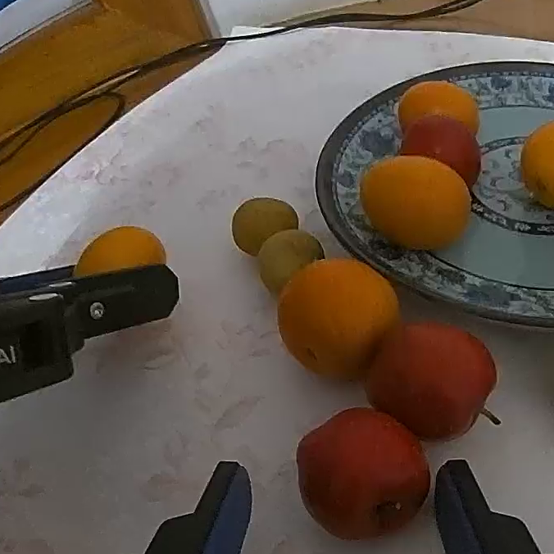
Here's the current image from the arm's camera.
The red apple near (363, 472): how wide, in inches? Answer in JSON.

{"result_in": 1.2}

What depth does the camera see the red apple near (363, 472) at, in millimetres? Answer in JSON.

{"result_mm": 109}

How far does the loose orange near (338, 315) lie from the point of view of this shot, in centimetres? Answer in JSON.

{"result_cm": 13.4}

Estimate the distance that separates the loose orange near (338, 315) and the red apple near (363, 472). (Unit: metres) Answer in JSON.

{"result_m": 0.044}

